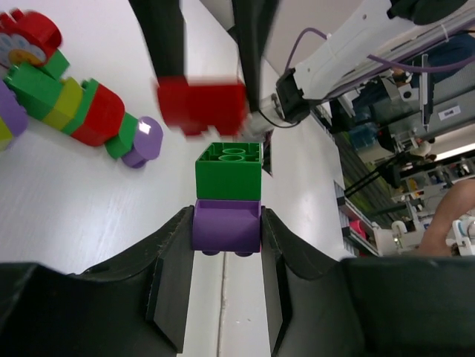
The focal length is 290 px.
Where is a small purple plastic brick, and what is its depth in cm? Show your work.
Position in the image: (226, 226)
Opposite edges: (226, 251), (227, 200)
Size in pixels = √((227 − 226)² + (251 − 200)²) = 51 px
Real size ≈ 2.4 cm
Depth = focal length × real size ÷ size in pixels = 290 × 2.4 ÷ 51 = 13.6 cm
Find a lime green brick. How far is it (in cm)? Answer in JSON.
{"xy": [56, 66], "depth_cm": 29.6}
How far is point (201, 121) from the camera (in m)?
0.111
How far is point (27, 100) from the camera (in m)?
0.274
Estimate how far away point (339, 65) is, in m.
0.460
